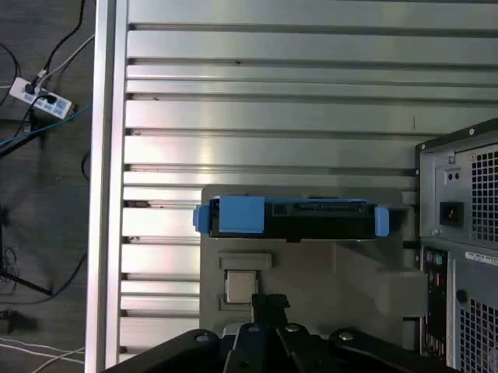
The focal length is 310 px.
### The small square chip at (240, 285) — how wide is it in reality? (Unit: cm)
about 3.2 centimeters

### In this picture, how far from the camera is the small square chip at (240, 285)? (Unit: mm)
about 318 millimeters

